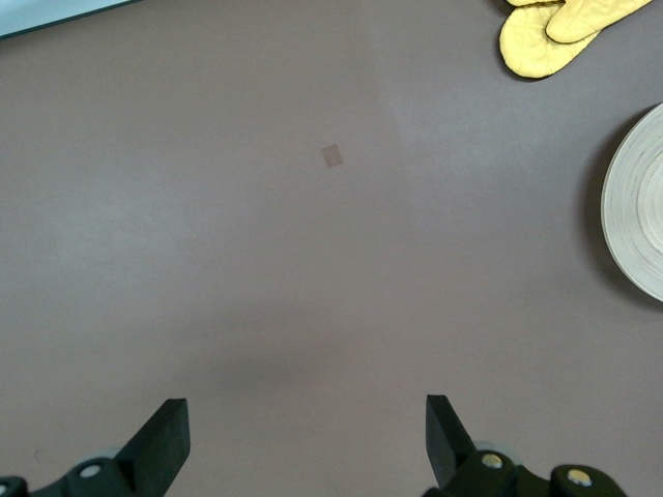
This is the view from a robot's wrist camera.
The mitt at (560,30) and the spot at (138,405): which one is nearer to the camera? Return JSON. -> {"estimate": "mitt at (560,30)"}
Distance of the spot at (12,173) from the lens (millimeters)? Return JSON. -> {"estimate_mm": 615}
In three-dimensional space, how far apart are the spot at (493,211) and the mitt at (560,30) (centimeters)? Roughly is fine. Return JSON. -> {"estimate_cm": 25}
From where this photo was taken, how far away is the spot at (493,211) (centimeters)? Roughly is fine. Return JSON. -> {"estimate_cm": 57}
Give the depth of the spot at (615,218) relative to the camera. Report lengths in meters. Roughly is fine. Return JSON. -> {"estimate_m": 0.54}
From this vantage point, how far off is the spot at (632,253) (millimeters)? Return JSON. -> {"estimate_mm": 544}
